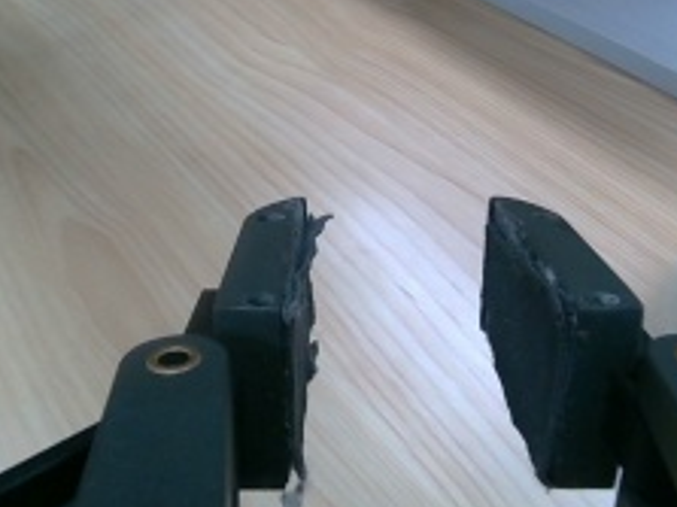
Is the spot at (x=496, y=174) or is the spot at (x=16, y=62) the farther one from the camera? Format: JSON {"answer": "spot at (x=16, y=62)"}
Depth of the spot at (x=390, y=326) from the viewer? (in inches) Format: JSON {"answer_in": 9.0}
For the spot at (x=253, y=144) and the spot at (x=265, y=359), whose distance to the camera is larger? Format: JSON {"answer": "spot at (x=253, y=144)"}
